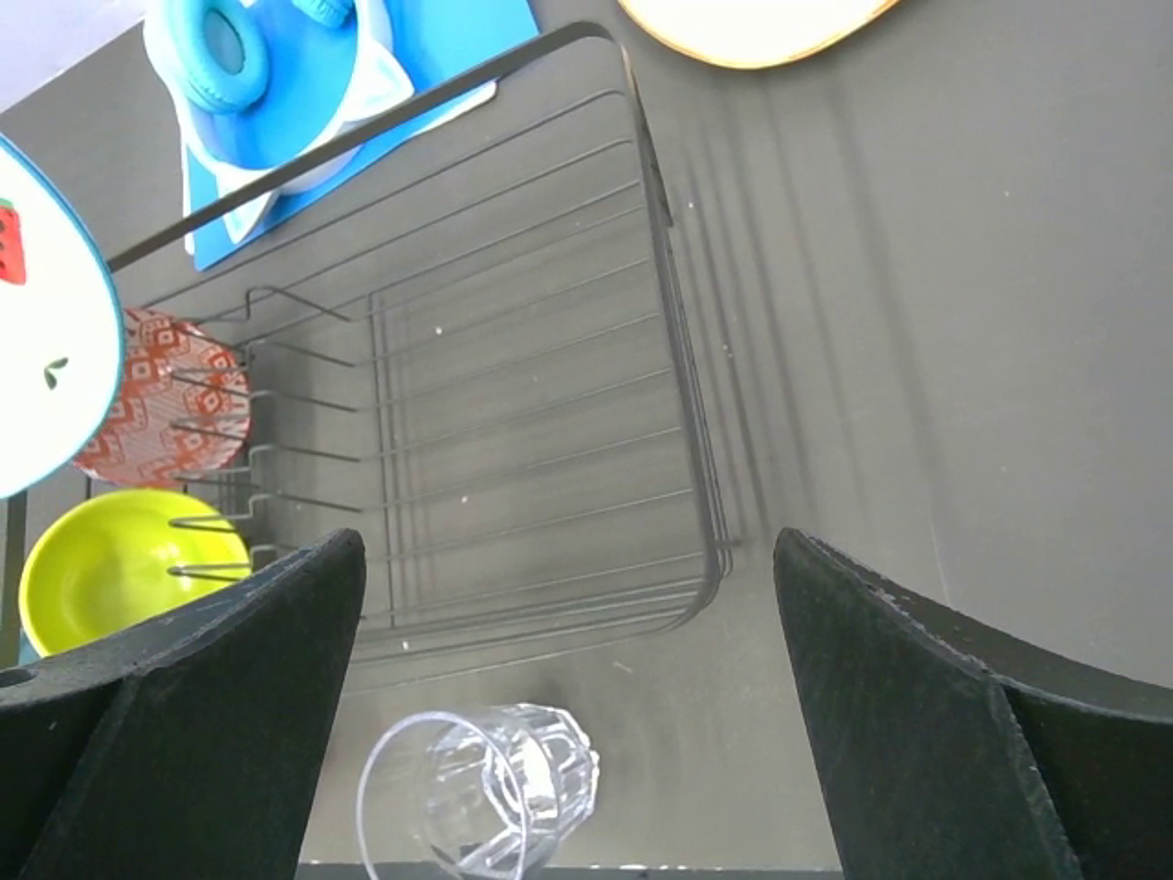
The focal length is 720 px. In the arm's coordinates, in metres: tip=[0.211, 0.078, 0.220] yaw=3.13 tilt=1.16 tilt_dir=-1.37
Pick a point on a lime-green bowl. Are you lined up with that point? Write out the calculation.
Lime-green bowl: pixel (96, 578)
Where the gripper would land if lowered straight down: (769, 587)
Error right in the image ≈ -0.353 m
Error up in the image ≈ 0.006 m
Image right, in the arm's axes = (cos(yaw), sin(yaw)) = (cos(3.13), sin(3.13)) = (-1.000, 0.012)
Image up, in the arm's axes = (-sin(yaw), cos(yaw)) = (-0.012, -1.000)
Move = error right * image right + error up * image up = -0.353 * (-1.000, 0.012) + 0.006 * (-0.012, -1.000) = (0.353, -0.010) m
Target = tip + move = (0.211, 0.078) + (0.353, -0.010) = (0.564, 0.068) m
Length of the move = sqrt(0.353^2 + (-0.010)^2) = 0.353 m
Lined up (within 0.02 m)? 0.353 >= 0.02, so no
